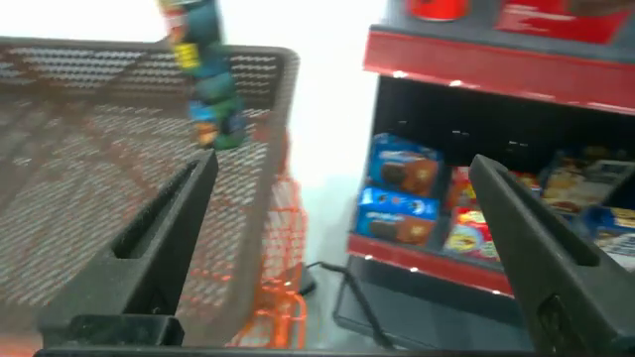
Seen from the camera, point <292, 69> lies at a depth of 0.418 meters.
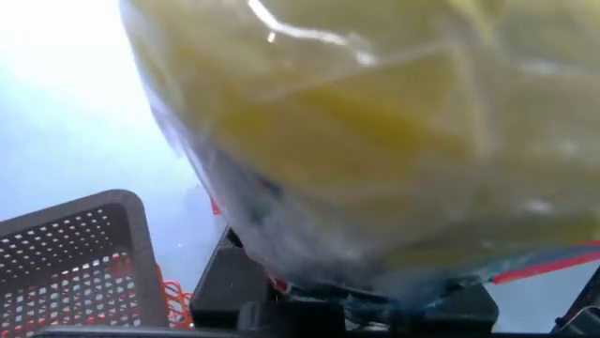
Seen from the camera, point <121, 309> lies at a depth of 0.345 meters.
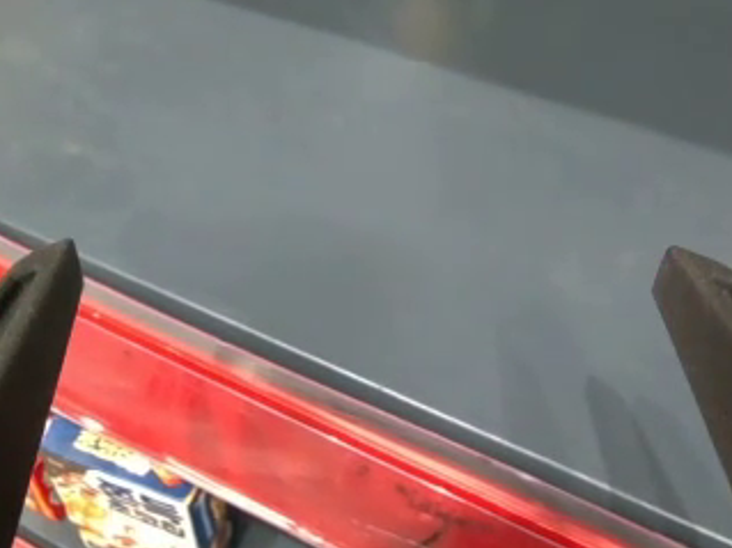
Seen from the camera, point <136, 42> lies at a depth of 0.302 meters.
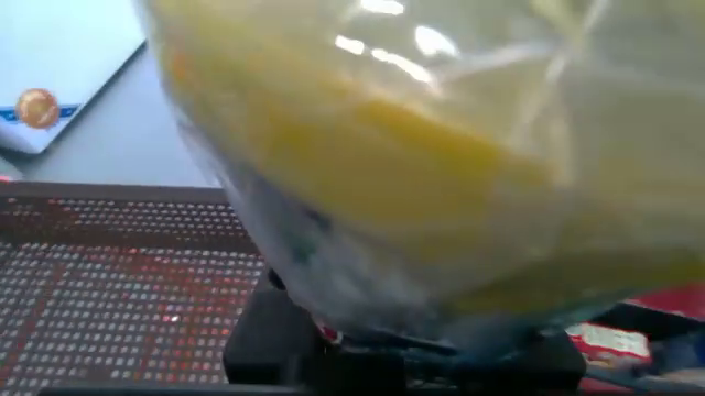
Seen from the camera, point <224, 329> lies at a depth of 0.399 meters.
